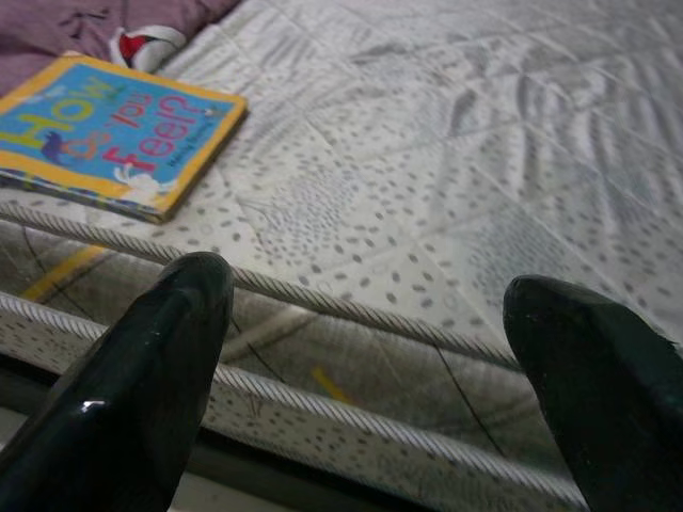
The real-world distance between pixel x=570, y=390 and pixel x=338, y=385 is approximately 21.5cm.
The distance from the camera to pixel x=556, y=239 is 31.9cm.
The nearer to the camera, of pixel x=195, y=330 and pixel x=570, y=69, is pixel x=195, y=330.
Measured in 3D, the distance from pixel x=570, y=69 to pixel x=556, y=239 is 32.7cm.
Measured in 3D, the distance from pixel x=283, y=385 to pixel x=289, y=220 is 11.7cm.
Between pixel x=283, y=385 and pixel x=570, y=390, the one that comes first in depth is pixel x=570, y=390.
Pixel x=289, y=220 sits 31.8cm from the camera.
